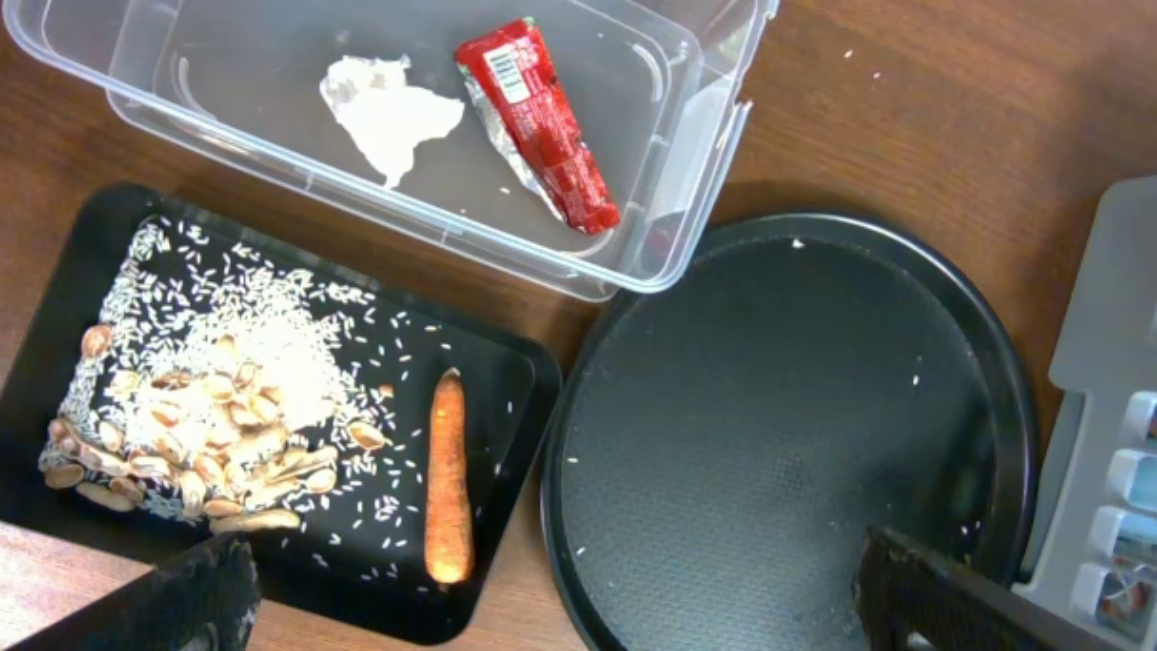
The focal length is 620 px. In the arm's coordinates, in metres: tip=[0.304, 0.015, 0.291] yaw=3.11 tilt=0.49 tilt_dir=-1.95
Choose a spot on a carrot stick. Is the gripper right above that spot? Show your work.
Carrot stick: pixel (448, 473)
Where the gripper would land: (474, 396)
Gap right in the image: about -0.016 m
Gap up in the image: about -0.044 m
Image right, in the arm's axes = (cos(yaw), sin(yaw)) = (cos(3.11), sin(3.11)) = (-1.000, 0.032)
Image up, in the arm's axes = (-sin(yaw), cos(yaw)) = (-0.032, -1.000)
Move = gap right * image right + gap up * image up = -0.016 * (-1.000, 0.032) + (-0.044) * (-0.032, -1.000) = (0.017, 0.043) m
Target = tip + move = (0.304, 0.015) + (0.017, 0.043) = (0.321, 0.058) m
Distance to move = sqrt(0.017^2 + 0.043^2) = 0.046 m
Lined up (within 0.02 m)? 0.046 >= 0.02, so no
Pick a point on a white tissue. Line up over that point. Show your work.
White tissue: pixel (389, 111)
Where the gripper would land: (474, 396)
Gap right in the image: about -0.050 m
Gap up in the image: about 0.160 m
Image right, in the arm's axes = (cos(yaw), sin(yaw)) = (cos(3.11), sin(3.11)) = (-1.000, 0.032)
Image up, in the arm's axes = (-sin(yaw), cos(yaw)) = (-0.032, -1.000)
Move = gap right * image right + gap up * image up = -0.050 * (-1.000, 0.032) + 0.160 * (-0.032, -1.000) = (0.045, -0.162) m
Target = tip + move = (0.304, 0.015) + (0.045, -0.162) = (0.349, -0.147) m
Distance to move = sqrt(0.045^2 + (-0.162)^2) = 0.168 m
Lined up before moving (within 0.02 m)? 0.168 >= 0.02, so no
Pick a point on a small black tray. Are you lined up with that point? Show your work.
Small black tray: pixel (29, 412)
Where the gripper would land: (474, 396)
Gap right in the image: about -0.245 m
Gap up in the image: about -0.007 m
Image right, in the arm's axes = (cos(yaw), sin(yaw)) = (cos(3.11), sin(3.11)) = (-1.000, 0.032)
Image up, in the arm's axes = (-sin(yaw), cos(yaw)) = (-0.032, -1.000)
Move = gap right * image right + gap up * image up = -0.245 * (-1.000, 0.032) + (-0.007) * (-0.032, -1.000) = (0.245, -0.001) m
Target = tip + move = (0.304, 0.015) + (0.245, -0.001) = (0.549, 0.014) m
Distance to move = sqrt(0.245^2 + (-0.001)^2) = 0.245 m
Lined up (within 0.02 m)? 0.245 >= 0.02, so no
